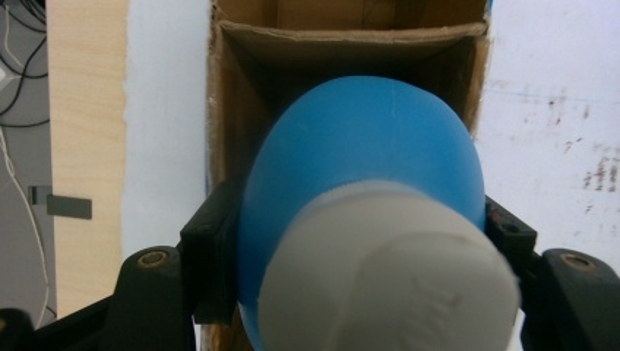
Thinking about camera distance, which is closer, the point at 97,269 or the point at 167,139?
the point at 167,139

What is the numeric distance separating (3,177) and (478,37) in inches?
50.56

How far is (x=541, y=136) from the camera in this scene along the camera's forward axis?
277 millimetres

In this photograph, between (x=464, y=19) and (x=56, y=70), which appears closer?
(x=464, y=19)

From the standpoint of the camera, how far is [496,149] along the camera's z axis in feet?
0.918

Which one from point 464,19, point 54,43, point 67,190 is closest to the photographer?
point 464,19

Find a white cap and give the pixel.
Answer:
[366,242]

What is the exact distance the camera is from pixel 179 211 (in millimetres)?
305

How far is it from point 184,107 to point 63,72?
0.402 ft

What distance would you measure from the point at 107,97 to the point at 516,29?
14.50 inches

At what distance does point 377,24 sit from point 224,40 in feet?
0.603

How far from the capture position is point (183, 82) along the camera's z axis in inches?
11.14

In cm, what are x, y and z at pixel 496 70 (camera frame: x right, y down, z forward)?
(15.9, -9.0, 26.9)

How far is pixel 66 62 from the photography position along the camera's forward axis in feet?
0.960

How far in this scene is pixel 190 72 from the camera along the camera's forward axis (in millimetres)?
281

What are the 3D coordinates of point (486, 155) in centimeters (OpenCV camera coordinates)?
(15.6, -1.8, 28.1)

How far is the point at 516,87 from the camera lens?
0.271m

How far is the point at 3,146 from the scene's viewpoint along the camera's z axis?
95.4 cm
